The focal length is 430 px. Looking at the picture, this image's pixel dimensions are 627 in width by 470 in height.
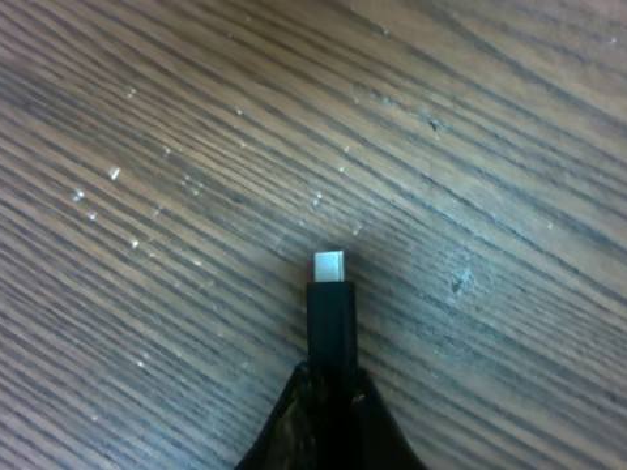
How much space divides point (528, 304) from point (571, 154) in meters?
0.042

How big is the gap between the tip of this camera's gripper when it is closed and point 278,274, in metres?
0.031

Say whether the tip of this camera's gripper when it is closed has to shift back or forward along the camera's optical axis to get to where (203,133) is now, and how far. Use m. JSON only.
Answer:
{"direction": "forward", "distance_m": 0.020}

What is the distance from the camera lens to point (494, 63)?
0.112m

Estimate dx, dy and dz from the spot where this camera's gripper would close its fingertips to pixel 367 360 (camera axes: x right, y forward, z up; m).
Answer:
(0.006, 0.007, 0.004)

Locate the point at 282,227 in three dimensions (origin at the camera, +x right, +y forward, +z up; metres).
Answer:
(-0.008, 0.109, 0.002)

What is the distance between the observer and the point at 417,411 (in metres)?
0.099

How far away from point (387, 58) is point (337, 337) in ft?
0.249

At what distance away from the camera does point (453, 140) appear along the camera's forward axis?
109mm

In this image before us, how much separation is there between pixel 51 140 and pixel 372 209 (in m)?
0.088

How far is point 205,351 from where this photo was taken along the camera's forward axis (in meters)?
0.105

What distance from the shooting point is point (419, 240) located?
0.105 metres

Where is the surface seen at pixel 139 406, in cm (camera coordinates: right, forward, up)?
(-4.1, 10.4, -4.1)

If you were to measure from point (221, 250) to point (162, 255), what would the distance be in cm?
1.5

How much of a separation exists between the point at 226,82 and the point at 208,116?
11 millimetres

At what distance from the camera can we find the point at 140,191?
0.114 meters

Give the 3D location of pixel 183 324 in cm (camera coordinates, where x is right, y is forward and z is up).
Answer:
(-3.2, 10.7, -2.2)

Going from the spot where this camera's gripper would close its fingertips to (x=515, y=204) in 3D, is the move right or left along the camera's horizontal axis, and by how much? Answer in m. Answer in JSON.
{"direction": "right", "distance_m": 0.045}

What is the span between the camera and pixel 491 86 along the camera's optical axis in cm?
11.1

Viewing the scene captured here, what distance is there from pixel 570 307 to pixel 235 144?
95 millimetres

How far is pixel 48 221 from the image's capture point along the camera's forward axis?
11.4cm

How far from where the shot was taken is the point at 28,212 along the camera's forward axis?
0.115 meters
